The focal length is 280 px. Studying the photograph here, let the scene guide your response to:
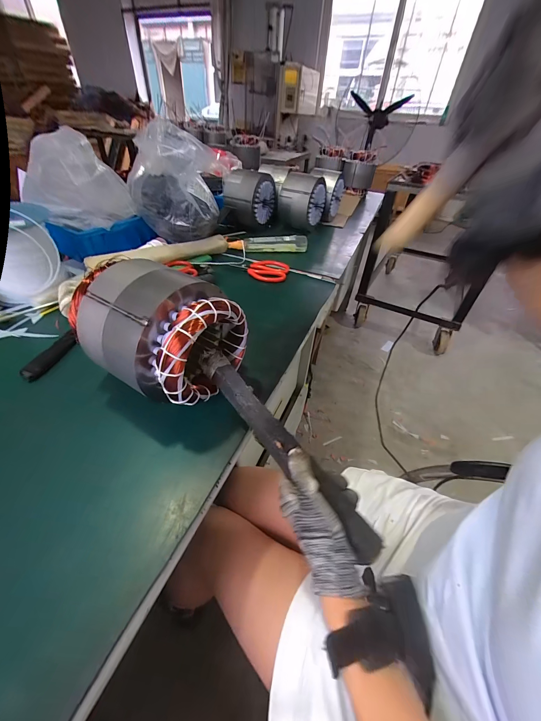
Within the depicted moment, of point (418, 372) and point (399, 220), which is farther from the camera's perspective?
point (418, 372)

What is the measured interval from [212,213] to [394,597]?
757mm

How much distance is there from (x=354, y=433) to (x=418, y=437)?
10.63 inches

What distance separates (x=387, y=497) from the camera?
432 millimetres

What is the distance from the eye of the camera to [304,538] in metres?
0.273

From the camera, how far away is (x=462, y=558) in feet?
0.818

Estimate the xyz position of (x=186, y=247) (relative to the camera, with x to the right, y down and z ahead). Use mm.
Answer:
(-199, -269, 658)

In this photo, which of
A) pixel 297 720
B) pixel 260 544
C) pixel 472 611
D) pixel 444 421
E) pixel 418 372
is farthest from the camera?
pixel 418 372

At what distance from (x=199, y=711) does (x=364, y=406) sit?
1108 mm

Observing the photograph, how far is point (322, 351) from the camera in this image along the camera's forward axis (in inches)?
61.68

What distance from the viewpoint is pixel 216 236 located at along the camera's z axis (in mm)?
711

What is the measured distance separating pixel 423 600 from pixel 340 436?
96.6 cm

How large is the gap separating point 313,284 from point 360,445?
0.827 metres

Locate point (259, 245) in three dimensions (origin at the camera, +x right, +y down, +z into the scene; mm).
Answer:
(-30, -309, 749)

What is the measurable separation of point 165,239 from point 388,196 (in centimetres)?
117.3

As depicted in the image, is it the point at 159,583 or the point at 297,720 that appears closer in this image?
the point at 159,583

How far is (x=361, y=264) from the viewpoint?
5.333 ft

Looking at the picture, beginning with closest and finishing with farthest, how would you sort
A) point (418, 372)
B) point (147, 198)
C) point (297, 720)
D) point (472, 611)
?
1. point (472, 611)
2. point (297, 720)
3. point (147, 198)
4. point (418, 372)

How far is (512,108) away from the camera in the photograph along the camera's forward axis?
6.80 inches

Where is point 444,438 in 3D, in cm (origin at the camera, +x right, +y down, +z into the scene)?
(76.0, 34.1, 120.9)

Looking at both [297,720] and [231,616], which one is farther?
[231,616]

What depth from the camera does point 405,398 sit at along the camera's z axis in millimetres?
1361

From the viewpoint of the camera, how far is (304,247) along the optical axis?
0.771 m
